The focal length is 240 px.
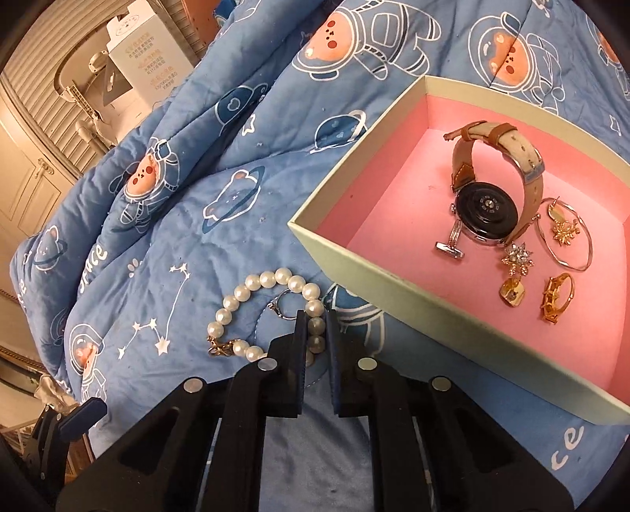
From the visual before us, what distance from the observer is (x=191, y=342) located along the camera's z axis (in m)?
0.13

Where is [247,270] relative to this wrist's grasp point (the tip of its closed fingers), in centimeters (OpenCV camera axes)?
(-4.3, -2.6, 2.0)

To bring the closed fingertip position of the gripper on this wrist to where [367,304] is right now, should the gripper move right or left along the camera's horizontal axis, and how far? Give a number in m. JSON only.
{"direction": "right", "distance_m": 0.025}

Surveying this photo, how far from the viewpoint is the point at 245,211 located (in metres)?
0.17

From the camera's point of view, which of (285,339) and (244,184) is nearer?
(285,339)

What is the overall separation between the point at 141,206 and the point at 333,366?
214 mm

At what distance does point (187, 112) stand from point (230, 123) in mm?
43

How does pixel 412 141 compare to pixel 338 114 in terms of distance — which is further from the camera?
pixel 338 114

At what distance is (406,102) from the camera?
0.395ft

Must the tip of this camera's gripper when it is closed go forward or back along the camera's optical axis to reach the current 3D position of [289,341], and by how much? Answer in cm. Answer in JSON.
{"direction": "back", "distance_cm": 3.4}

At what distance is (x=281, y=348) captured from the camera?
0.299 ft

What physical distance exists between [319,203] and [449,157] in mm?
111

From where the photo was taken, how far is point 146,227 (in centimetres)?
20.4

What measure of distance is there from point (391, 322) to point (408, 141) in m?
0.12

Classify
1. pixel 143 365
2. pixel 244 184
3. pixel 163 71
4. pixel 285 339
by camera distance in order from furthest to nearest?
pixel 163 71, pixel 244 184, pixel 143 365, pixel 285 339

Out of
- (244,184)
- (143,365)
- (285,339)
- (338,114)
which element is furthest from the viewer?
(244,184)

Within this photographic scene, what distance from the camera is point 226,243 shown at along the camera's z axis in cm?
16.5

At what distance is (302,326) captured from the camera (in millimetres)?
105

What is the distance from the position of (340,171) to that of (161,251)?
16.9 cm

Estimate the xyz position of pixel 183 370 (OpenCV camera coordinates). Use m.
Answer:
(-0.083, 0.074, 0.124)

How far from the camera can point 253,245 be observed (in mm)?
157

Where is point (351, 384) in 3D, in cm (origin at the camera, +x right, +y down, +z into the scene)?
(1.2, 4.3, 7.2)

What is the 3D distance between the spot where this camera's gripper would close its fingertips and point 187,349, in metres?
0.09

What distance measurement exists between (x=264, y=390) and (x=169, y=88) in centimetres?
50.0

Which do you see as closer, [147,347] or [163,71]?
[147,347]

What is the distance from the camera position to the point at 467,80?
4.81 inches

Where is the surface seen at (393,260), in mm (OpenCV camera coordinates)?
(41, 4, 122)
